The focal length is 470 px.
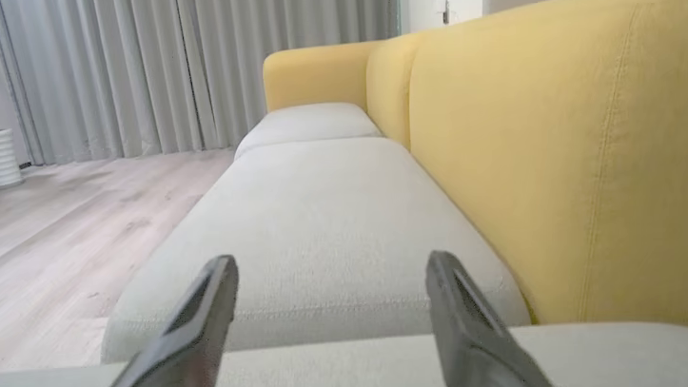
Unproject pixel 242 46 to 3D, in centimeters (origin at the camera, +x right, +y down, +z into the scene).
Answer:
(-75.4, -108.1, 351.8)

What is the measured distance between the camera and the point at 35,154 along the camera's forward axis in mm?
3618

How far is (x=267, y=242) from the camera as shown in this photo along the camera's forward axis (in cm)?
69.4

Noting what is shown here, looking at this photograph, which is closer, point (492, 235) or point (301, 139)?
point (492, 235)

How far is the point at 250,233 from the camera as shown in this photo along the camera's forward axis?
0.73 meters

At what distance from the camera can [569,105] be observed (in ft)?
1.78

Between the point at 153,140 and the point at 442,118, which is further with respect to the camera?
the point at 153,140

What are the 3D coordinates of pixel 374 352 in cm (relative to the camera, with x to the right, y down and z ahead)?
(2.7, 14.1, 40.7)

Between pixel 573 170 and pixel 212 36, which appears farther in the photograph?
pixel 212 36

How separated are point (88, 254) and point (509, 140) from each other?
5.197 feet

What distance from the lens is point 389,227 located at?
73.0 centimetres

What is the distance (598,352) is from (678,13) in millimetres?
340

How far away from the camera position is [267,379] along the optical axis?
37.2 cm

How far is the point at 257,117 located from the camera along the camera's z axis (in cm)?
364.9

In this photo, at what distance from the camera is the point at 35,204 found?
2455mm

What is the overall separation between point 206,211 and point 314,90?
2.00 m

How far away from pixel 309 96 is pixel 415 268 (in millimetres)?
2321

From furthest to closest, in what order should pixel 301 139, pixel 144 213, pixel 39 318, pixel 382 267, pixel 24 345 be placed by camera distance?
pixel 144 213, pixel 301 139, pixel 39 318, pixel 24 345, pixel 382 267

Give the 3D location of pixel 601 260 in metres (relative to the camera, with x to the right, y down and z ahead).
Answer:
(0.291, 0.076, 0.534)

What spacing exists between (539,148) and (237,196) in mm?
581

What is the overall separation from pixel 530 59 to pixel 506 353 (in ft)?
2.12

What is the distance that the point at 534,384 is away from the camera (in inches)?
2.79

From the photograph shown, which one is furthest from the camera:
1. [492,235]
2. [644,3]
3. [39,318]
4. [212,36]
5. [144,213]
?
[212,36]
